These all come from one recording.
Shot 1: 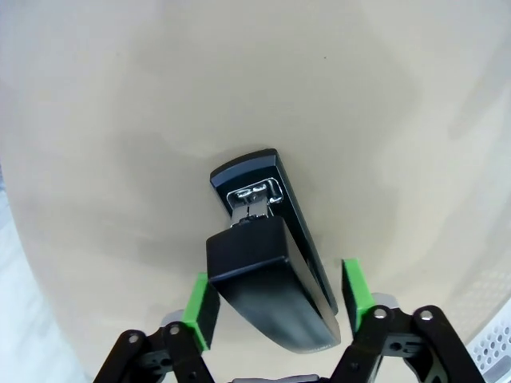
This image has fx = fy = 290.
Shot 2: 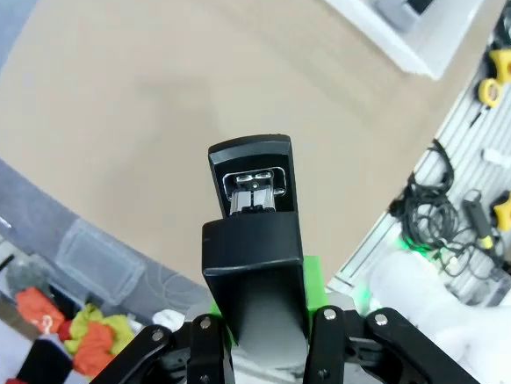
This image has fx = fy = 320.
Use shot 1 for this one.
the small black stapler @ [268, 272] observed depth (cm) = 8.3
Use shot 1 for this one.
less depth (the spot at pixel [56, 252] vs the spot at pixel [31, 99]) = spot at pixel [31, 99]
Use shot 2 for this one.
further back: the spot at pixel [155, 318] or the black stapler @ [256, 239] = spot at pixel [155, 318]
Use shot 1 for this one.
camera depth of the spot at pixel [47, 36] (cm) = 9.8
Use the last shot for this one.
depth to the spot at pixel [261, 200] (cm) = 11.1
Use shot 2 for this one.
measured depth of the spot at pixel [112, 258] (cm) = 134.2
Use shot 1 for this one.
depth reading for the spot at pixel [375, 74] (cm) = 11.0
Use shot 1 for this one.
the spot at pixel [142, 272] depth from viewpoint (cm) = 16.9
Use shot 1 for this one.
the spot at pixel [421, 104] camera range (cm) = 11.5
